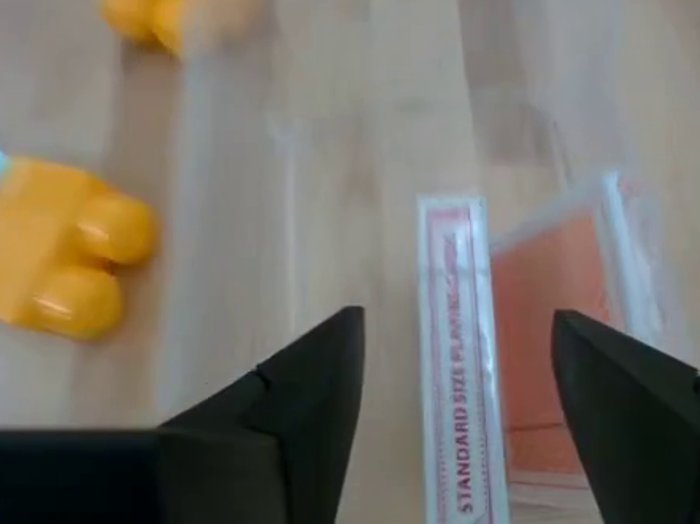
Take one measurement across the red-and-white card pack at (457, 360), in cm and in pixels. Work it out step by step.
Actual size ≈ 1.9 cm
Opposite edges: (422, 362), (496, 358)
Size in the image = √((496 − 422)² + (362 − 358)²) = 74 px
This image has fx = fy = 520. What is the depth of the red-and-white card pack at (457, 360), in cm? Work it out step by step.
Depth = focal length × actual size ÷ size in the image = 520 × 1.9 ÷ 74 = 13.4 cm
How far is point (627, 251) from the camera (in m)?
0.141
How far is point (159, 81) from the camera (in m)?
0.256
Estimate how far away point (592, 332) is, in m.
0.091
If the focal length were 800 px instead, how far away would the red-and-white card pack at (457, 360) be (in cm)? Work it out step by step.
Depth = focal length × actual size ÷ size in the image = 800 × 1.9 ÷ 74 = 20.5 cm
